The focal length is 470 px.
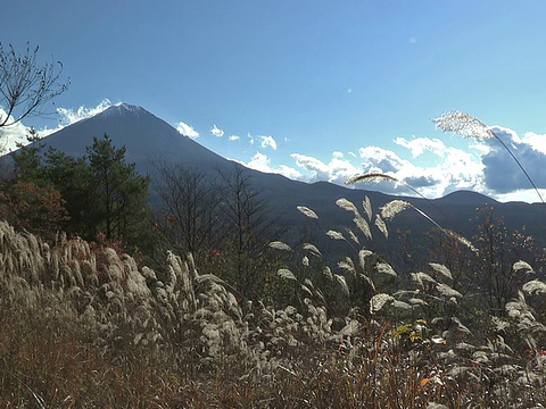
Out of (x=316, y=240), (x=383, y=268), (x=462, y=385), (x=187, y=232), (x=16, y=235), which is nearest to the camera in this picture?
(x=462, y=385)

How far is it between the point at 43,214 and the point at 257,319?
70.3ft

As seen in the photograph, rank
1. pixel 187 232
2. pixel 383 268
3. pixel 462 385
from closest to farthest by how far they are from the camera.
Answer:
pixel 462 385, pixel 383 268, pixel 187 232

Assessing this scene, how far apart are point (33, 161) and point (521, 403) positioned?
3182 cm

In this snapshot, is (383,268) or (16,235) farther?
(16,235)

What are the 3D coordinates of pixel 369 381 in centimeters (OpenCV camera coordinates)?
(52, 96, 258)

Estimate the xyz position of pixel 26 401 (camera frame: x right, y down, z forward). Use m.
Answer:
(-1.50, 1.20, 2.83)

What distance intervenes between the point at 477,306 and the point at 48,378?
5.29 m

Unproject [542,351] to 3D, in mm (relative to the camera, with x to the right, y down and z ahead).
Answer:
(2145, 1176, 3836)

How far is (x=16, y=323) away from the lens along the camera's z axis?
401 cm

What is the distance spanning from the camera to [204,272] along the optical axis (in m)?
9.25

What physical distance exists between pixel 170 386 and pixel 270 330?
69.2 inches

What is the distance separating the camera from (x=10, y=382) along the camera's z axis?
3054mm

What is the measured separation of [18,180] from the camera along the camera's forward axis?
25.7 m

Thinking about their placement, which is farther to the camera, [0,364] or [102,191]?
[102,191]

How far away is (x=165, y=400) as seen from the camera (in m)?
2.97

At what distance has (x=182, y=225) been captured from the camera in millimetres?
20362

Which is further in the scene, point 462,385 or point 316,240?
point 316,240

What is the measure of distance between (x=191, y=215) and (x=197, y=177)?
7.40ft

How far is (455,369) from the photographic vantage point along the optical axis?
2492 mm

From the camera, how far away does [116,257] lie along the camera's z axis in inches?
202

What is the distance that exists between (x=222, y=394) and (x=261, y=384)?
0.26m

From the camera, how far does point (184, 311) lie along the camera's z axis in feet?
14.8
